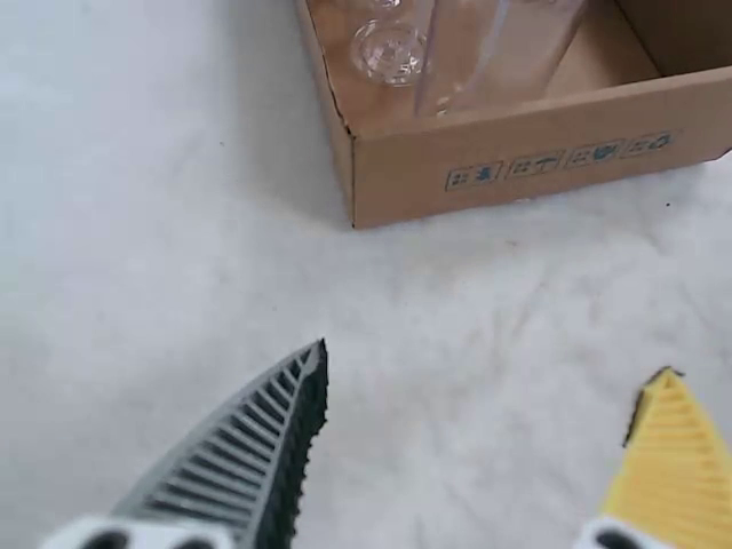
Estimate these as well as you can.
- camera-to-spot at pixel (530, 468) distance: 16 centimetres
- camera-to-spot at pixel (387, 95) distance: 21 centimetres
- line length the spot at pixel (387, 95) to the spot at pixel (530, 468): 15 centimetres
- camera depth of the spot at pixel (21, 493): 15 centimetres
